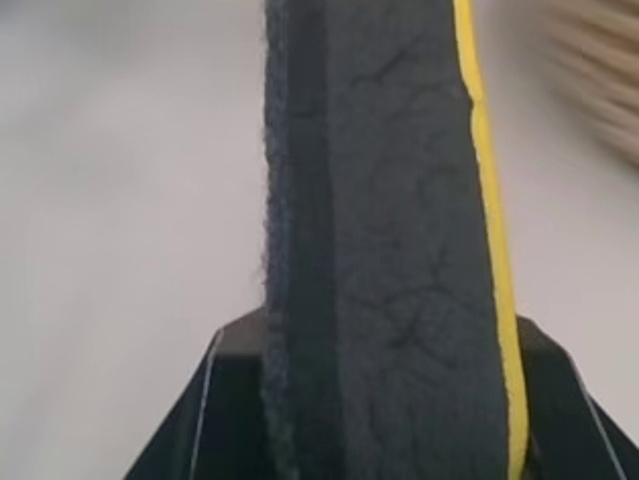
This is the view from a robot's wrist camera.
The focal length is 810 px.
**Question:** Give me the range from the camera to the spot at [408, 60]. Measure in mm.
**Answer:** 84

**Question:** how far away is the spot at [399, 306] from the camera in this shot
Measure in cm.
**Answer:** 7.0

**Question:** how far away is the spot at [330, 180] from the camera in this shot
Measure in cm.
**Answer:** 7.7

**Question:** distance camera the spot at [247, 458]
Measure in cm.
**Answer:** 6.5

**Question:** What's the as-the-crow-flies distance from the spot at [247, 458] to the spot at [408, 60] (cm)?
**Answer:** 4.4

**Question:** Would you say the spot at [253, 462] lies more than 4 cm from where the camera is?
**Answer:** Yep.

